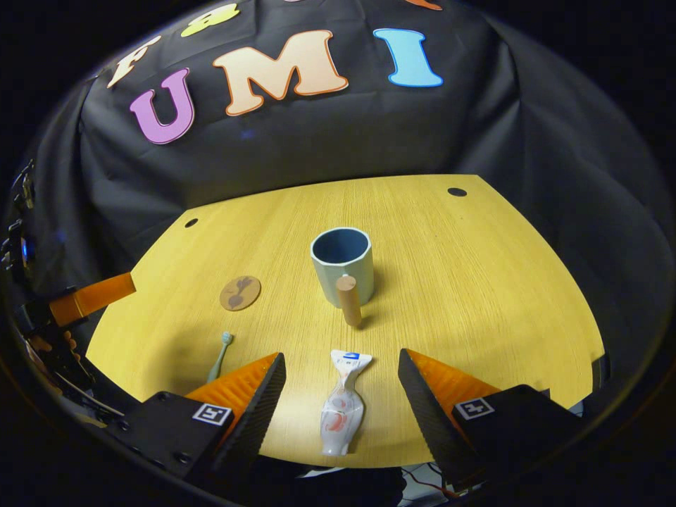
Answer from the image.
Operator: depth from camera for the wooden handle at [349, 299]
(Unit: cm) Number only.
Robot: 22.7
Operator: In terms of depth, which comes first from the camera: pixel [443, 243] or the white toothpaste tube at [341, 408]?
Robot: white toothpaste tube at [341, 408]
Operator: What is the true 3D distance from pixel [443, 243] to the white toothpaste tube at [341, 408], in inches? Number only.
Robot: 13.5
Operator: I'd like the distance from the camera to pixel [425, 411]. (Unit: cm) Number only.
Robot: 7.6
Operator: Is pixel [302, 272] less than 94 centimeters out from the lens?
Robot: Yes.
